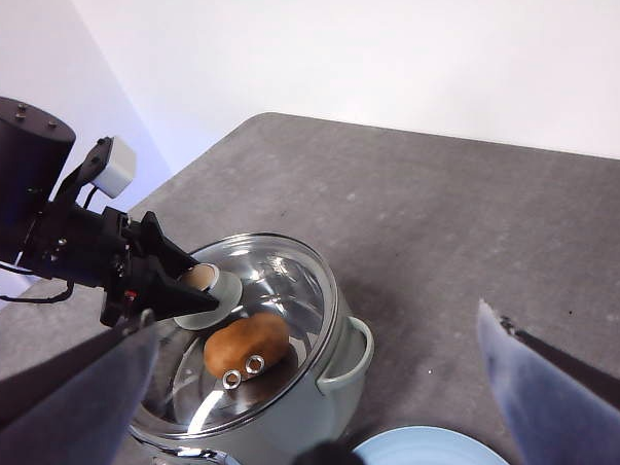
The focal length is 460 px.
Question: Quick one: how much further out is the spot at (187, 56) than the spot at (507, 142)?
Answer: approx. 16.1 inches

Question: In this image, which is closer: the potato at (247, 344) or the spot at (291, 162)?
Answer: the potato at (247, 344)

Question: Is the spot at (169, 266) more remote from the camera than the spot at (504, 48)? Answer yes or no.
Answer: no

